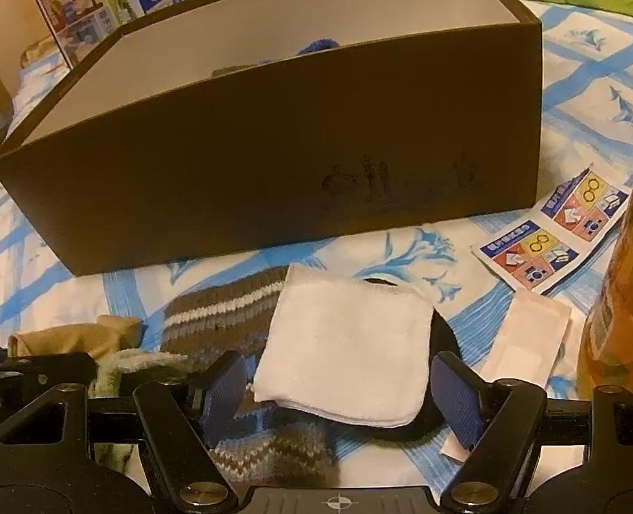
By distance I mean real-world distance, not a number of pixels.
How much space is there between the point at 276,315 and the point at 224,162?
0.088 meters

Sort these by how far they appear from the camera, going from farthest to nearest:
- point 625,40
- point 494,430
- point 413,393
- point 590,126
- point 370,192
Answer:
point 625,40
point 590,126
point 370,192
point 413,393
point 494,430

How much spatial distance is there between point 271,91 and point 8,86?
1731 millimetres

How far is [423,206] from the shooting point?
0.258m

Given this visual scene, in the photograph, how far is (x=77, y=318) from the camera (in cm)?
29.6

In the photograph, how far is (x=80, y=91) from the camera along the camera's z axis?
0.350 meters

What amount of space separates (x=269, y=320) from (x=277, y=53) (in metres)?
0.312

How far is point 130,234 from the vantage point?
28.8 centimetres

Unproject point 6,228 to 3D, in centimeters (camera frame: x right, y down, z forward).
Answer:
(-34.8, -3.0, 43.0)

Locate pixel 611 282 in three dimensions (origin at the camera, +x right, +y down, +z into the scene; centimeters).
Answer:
(10.2, 0.9, 13.6)

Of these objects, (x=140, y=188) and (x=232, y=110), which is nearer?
(x=232, y=110)

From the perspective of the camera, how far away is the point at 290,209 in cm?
26.6

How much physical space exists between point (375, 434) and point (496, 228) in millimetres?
136

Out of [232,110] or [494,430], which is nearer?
[494,430]

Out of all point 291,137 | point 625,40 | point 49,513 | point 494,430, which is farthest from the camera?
point 625,40

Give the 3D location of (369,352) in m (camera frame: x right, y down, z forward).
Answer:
(0.023, 0.042, 0.196)

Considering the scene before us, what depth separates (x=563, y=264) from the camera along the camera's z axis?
0.717ft

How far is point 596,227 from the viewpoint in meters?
0.223

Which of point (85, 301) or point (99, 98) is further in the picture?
point (99, 98)

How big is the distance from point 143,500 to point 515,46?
0.709 feet

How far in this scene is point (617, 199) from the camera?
0.222 meters

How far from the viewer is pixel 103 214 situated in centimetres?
27.6

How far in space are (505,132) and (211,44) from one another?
1.073 ft
